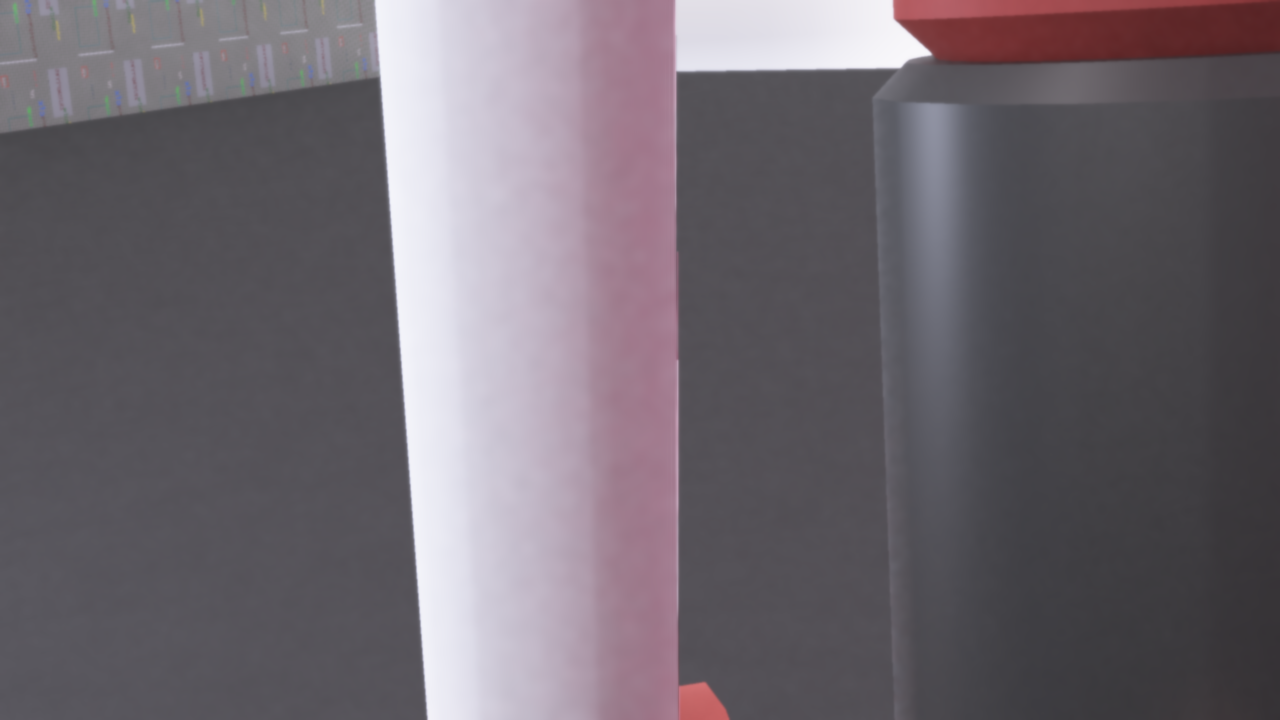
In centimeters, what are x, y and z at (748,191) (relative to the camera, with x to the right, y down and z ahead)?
(16.9, -26.3, 272.5)

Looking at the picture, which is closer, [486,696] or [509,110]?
[509,110]

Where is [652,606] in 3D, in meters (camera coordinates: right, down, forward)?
(0.003, 0.057, 0.406)

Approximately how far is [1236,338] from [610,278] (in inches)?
10.53

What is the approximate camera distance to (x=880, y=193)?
4.85 inches

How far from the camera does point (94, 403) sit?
5.330 feet

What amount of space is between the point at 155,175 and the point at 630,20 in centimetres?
322.7

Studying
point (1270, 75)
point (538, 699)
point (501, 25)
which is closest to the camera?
point (1270, 75)

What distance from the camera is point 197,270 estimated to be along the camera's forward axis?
2.310 m

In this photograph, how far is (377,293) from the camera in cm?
207.6

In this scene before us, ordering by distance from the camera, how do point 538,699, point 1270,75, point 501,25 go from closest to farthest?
point 1270,75 < point 501,25 < point 538,699

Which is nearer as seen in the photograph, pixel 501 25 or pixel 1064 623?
pixel 1064 623

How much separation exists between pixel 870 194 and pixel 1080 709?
254.2cm

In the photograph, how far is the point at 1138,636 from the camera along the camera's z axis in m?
0.108

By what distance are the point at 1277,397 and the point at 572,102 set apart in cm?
25.6

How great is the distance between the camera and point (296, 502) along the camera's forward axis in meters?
1.289

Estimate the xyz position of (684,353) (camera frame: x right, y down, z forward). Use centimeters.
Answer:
(4.3, -0.6, 168.1)

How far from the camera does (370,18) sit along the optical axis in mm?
5833

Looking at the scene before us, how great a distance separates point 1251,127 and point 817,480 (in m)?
1.176

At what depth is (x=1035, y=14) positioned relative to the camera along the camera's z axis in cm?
10.8

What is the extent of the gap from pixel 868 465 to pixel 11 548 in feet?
2.023

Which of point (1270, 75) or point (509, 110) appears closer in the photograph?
point (1270, 75)

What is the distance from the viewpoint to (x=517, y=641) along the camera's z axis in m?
0.396
